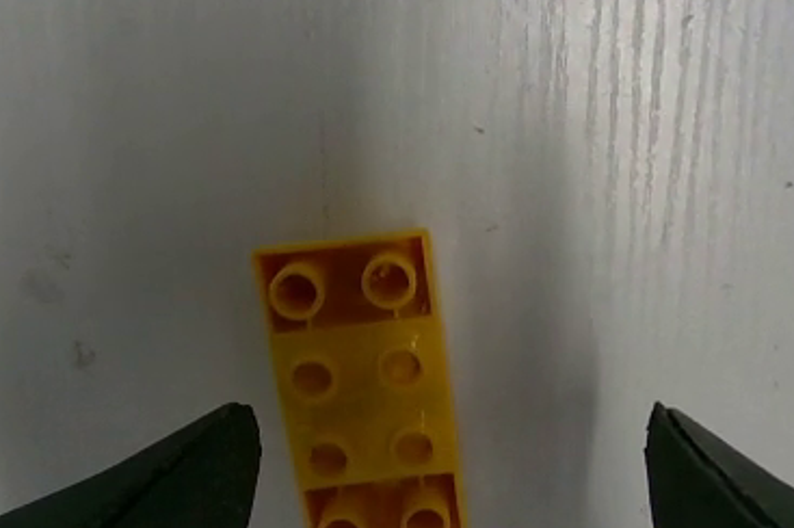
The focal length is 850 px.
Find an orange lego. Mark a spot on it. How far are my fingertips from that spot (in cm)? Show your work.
Where the fingertips would meet: at (449, 425), depth ≈ 14.9 cm
Orange lego: at (358, 345), depth ≈ 15.4 cm
Forward = object depth - fingertip depth = 15.4 - 14.9 = 0.5 cm
Right of the fingertips ≈ -1.7 cm
Down from the fingertips ≈ -1.4 cm
Distance = √(forward² + right² + down²) = √(0.5² + (-1.7)² + (-1.4)²) = 2.3 cm
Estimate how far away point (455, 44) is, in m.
0.156
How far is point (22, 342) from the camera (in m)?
0.169
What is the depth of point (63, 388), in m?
0.172
